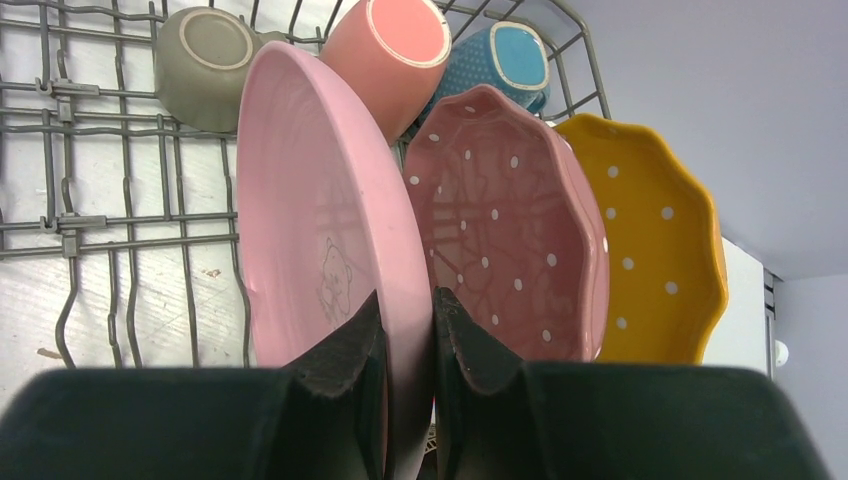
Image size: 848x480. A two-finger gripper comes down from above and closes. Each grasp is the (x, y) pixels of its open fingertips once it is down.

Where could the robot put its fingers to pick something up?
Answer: [[128, 281], [143, 374]]

